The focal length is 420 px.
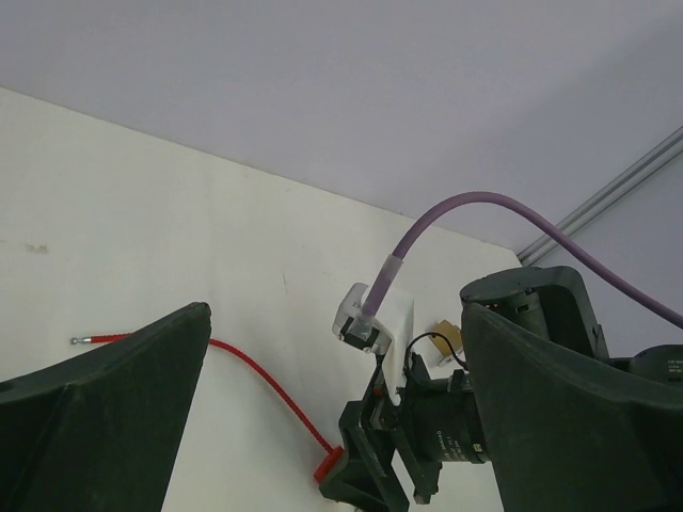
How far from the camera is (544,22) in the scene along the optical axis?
1.642 feet

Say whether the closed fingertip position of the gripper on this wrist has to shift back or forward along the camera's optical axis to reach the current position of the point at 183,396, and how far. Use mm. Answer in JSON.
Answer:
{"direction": "back", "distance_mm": 23}

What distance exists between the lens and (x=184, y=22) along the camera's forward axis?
41.8 cm

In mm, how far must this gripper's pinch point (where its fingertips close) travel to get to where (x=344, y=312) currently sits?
125

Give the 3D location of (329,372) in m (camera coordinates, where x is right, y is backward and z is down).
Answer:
(-0.015, -0.433, 0.116)

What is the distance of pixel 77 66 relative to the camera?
43.0cm

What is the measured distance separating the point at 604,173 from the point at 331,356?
0.65m

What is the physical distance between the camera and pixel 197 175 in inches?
20.00

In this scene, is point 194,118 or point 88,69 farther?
point 194,118

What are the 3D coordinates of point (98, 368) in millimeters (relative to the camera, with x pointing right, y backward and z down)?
(-52, -88, 23)

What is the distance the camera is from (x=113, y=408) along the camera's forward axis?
3.46 inches

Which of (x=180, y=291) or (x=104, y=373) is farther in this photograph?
(x=180, y=291)

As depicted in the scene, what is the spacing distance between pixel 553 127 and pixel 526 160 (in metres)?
0.07

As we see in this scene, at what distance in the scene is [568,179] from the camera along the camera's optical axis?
0.76 m

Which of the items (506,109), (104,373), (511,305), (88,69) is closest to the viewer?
(104,373)

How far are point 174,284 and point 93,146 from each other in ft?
0.62

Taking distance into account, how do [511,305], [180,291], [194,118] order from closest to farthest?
[511,305] → [180,291] → [194,118]

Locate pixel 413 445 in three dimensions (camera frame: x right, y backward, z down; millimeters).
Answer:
(48, -282, 126)

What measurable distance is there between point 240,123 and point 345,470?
16.40 inches

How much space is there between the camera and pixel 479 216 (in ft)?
2.57

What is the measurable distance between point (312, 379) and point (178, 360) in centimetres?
30.7

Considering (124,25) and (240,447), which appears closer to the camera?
(240,447)

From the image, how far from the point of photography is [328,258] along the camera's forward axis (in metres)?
0.55

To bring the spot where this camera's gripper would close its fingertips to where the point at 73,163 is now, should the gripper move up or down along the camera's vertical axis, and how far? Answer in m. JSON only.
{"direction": "up", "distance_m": 0.118}

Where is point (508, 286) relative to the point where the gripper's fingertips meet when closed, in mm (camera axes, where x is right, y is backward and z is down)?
(101, -94, -4)

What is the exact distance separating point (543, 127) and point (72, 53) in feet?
2.06

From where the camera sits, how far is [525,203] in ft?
2.57
